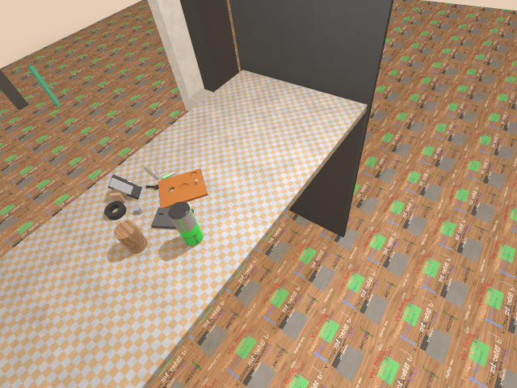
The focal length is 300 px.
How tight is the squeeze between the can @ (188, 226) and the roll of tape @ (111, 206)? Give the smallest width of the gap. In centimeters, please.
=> 22.0
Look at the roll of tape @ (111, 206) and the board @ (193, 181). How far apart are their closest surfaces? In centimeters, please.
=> 10.7
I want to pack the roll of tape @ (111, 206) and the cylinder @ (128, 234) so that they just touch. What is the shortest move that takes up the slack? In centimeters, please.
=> 9.5
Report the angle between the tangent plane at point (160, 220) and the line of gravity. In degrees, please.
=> 90
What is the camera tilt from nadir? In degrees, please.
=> 40
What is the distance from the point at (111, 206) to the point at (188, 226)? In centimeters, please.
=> 32.2
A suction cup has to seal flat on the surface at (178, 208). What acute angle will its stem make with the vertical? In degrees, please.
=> 0
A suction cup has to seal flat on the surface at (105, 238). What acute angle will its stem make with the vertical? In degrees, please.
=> 0
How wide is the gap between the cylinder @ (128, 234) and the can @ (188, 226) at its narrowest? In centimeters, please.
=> 10.4
